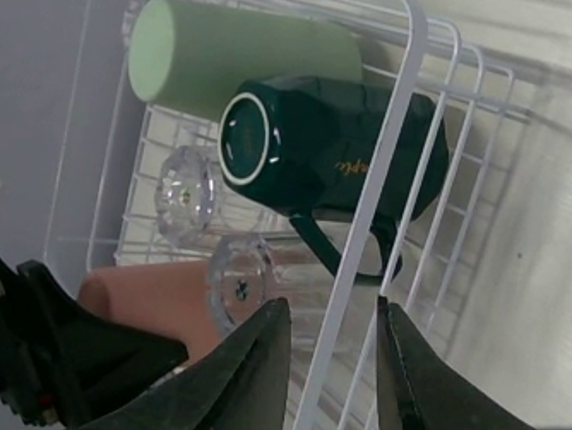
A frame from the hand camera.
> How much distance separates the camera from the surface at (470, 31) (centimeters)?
40.0 cm.
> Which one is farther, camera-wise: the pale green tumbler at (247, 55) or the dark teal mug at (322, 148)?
The pale green tumbler.
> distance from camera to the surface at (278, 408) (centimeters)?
13.5 cm.
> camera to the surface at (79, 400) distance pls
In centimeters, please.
37.1 cm.
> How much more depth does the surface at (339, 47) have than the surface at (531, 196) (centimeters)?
8.2 cm.
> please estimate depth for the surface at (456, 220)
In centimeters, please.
40.0 cm.
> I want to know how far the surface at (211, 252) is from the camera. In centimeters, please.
44.8 cm.
